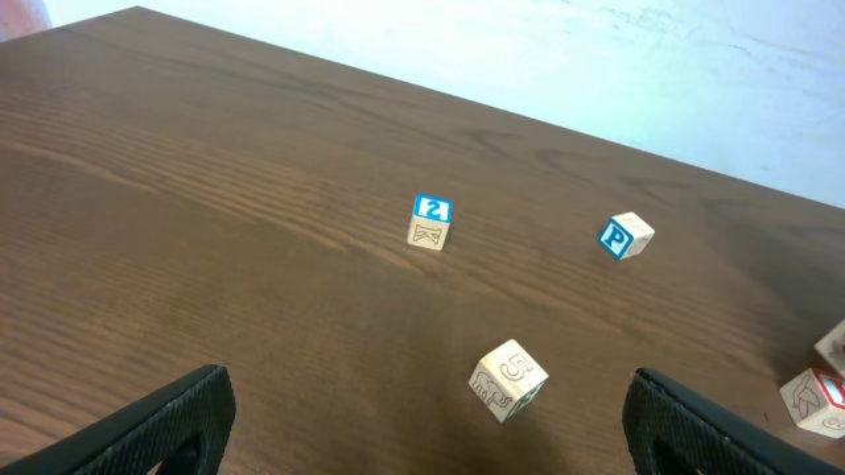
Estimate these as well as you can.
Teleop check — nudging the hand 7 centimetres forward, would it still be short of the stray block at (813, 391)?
yes

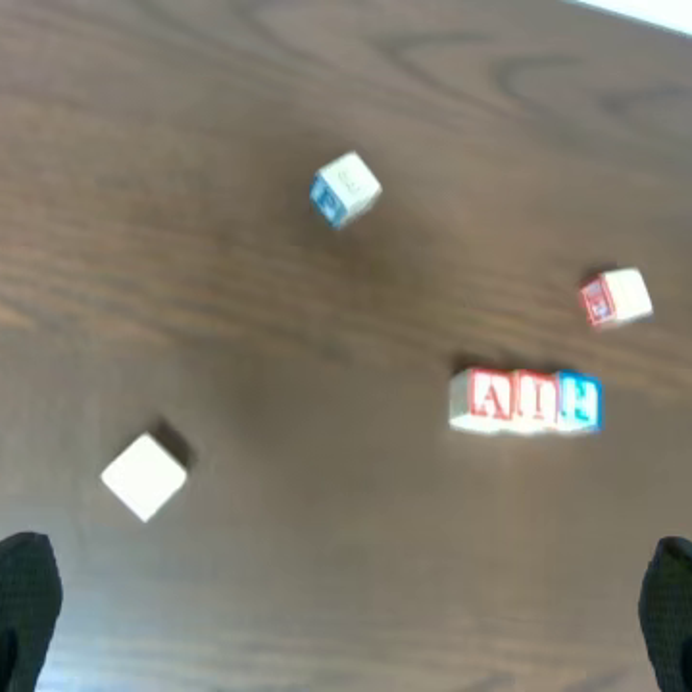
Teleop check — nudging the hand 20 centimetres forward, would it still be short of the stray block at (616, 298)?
yes

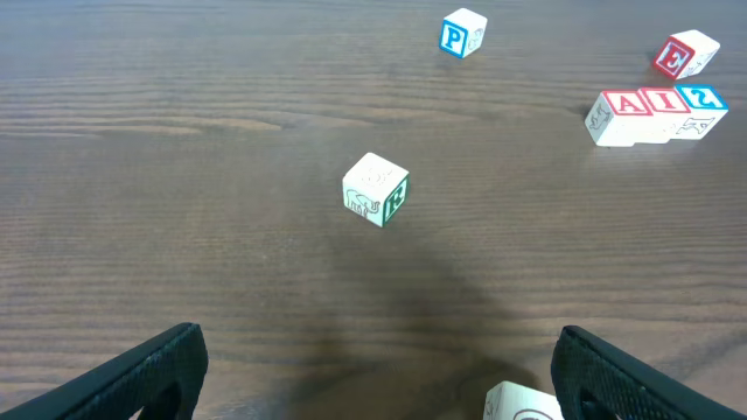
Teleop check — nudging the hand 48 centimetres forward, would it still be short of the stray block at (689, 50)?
no

